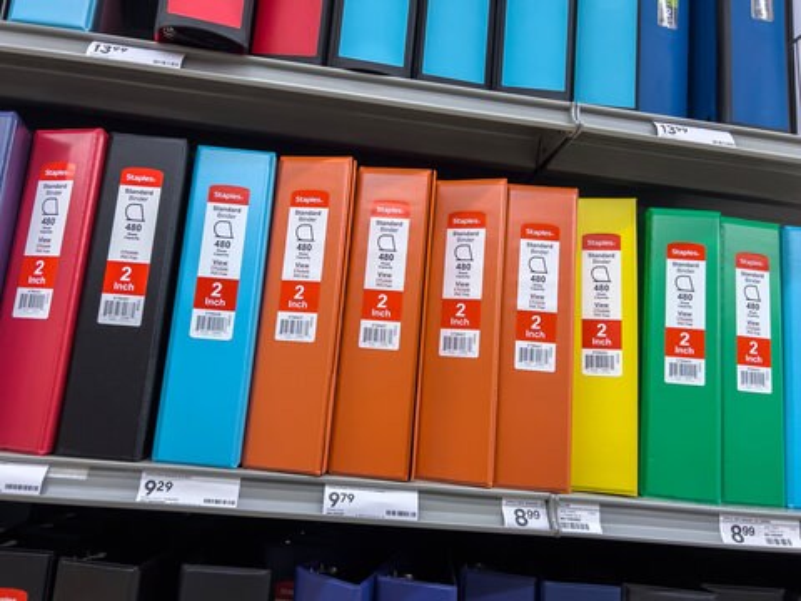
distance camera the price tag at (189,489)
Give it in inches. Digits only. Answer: 23.9
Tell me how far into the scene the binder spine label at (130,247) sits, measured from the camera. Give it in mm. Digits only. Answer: 638
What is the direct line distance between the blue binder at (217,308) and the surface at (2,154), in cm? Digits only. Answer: 24.5
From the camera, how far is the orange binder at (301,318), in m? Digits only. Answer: 0.642
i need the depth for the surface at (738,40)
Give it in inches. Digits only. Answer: 28.3
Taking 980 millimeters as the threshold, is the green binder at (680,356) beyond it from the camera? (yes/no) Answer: No
